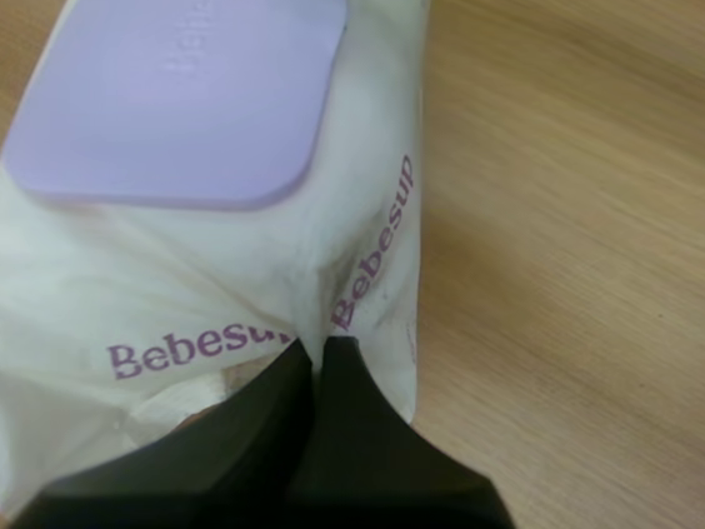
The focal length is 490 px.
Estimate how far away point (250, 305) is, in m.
0.113
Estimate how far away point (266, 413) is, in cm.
8.1
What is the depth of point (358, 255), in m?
0.127
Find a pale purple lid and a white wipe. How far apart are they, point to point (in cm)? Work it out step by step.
Pale purple lid: at (179, 90), depth ≈ 11.9 cm
White wipe: at (113, 313), depth ≈ 11.2 cm
Difference across the image ≈ 5.5 cm
Depth difference = 11.9 − 11.2 = 0.7 cm
Distance = √(difference across the image² + depth difference²) = √(5.5² + 0.7²) = 5.5 cm
